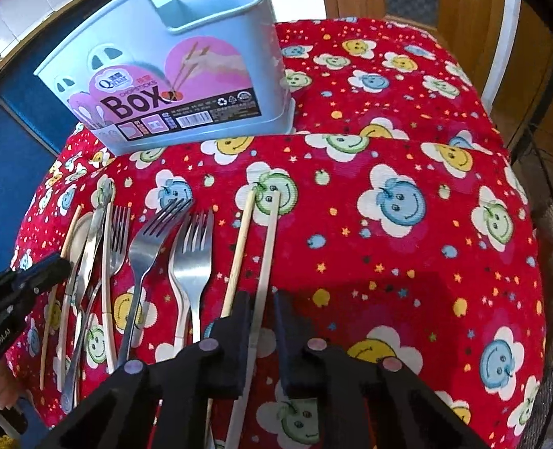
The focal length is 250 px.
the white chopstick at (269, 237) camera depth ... 5.3 inches.
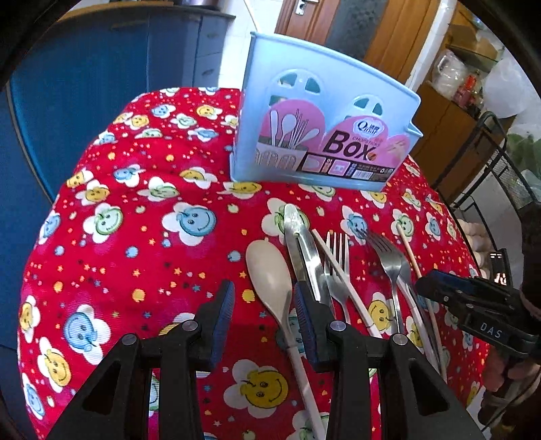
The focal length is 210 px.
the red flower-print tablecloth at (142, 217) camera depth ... 5.4 inches.
